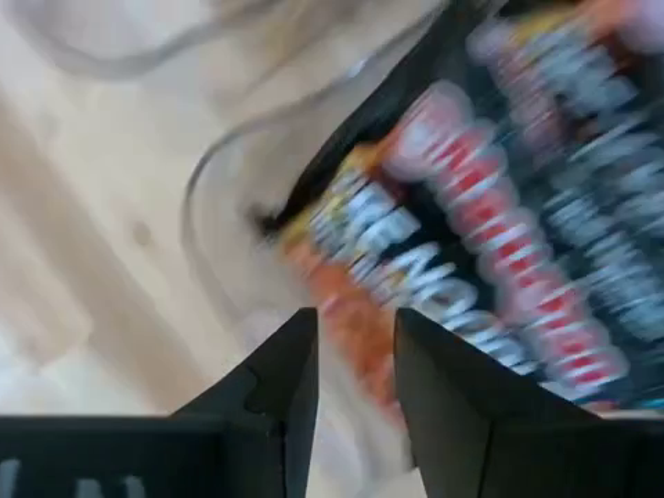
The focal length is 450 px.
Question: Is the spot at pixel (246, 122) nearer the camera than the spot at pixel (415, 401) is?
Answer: No

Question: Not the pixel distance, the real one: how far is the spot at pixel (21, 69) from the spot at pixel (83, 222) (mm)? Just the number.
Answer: 87

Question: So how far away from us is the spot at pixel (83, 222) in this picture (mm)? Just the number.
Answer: 242

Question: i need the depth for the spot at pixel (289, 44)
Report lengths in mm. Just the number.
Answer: 225

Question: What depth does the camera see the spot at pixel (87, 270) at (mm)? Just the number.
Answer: 245

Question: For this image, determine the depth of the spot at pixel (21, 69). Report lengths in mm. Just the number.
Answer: 233

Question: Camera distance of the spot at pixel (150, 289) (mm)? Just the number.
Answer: 245

